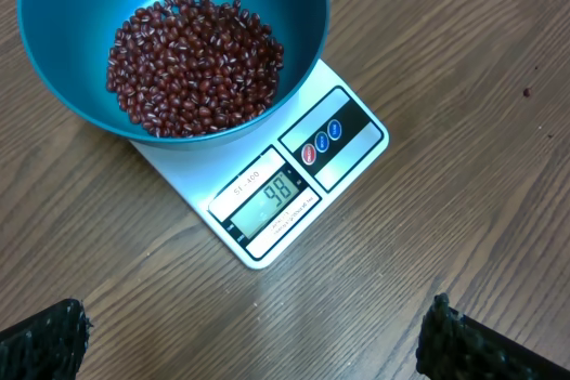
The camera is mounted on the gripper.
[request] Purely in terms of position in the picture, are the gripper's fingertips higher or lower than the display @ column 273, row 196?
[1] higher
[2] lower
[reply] 2
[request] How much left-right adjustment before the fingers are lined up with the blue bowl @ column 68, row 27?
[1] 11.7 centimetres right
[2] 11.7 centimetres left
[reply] 2
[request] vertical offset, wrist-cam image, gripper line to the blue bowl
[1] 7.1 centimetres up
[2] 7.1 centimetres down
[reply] 1
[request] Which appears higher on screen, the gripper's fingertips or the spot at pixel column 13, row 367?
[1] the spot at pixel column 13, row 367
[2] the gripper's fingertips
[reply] 2
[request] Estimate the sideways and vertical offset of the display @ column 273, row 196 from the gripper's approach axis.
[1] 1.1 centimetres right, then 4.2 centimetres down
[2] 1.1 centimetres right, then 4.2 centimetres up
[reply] 1
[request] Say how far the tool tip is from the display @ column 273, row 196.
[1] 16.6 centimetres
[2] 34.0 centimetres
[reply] 1
